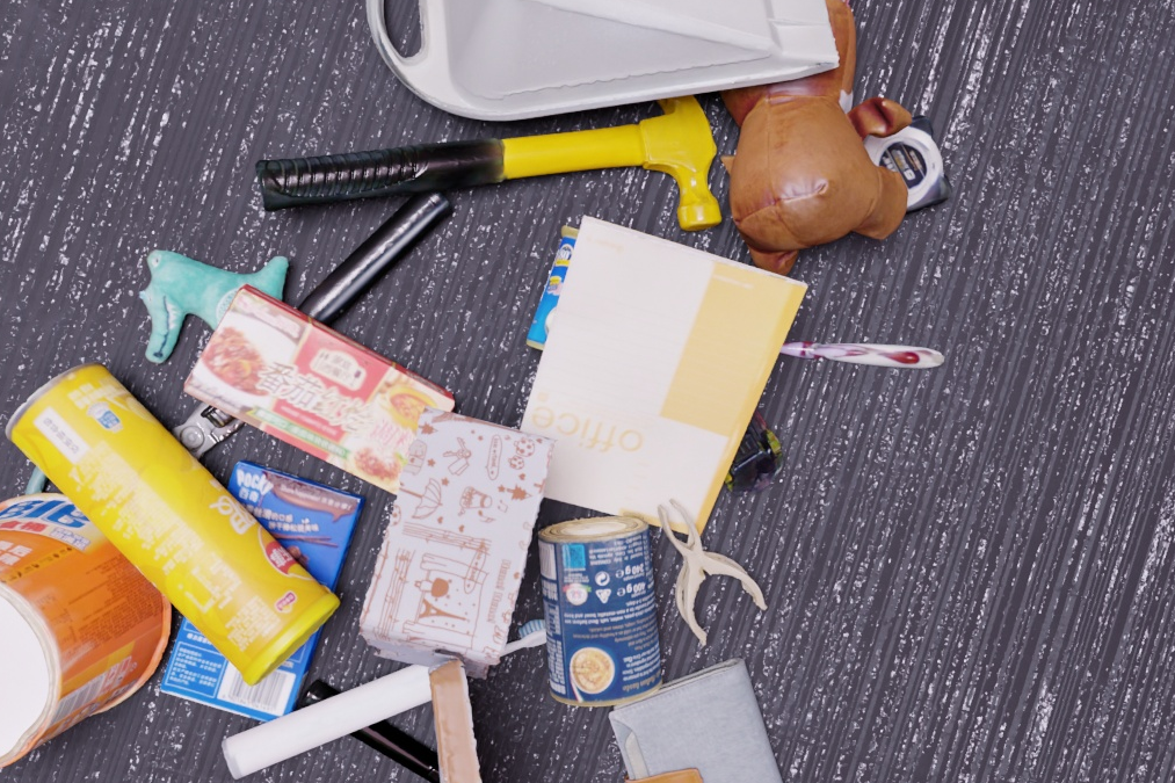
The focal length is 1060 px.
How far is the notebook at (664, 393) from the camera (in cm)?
69.2
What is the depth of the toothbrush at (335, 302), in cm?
70.3
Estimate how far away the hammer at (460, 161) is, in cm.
69.9
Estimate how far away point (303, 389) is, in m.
0.675
